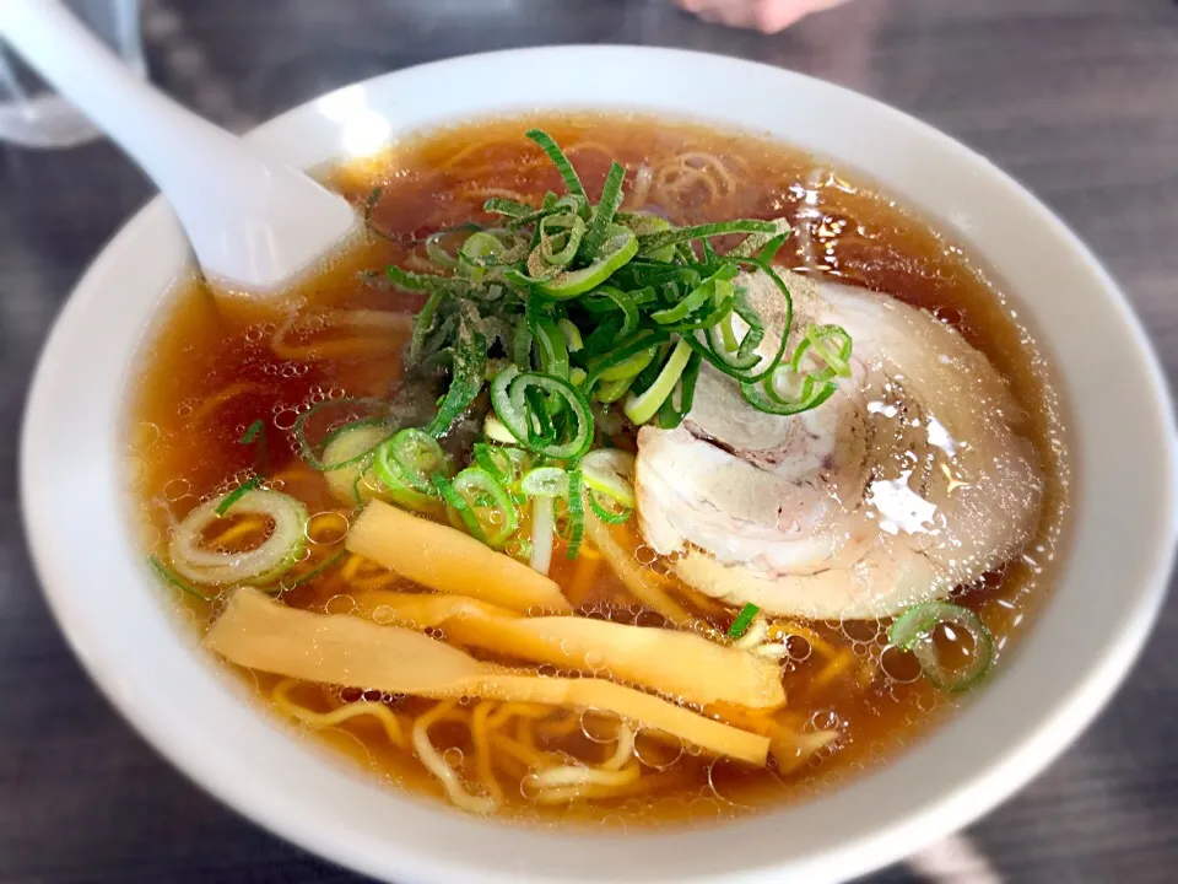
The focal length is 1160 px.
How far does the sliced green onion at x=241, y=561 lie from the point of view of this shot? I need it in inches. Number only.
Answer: 8.1
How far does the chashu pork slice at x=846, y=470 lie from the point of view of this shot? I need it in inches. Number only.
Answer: 8.6
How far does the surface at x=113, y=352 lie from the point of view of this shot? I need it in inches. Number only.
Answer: 8.5
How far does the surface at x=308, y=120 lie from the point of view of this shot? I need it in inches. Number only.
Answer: 10.1
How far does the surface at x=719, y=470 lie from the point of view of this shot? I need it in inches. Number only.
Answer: 8.5
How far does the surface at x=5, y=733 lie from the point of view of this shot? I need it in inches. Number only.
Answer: 8.1
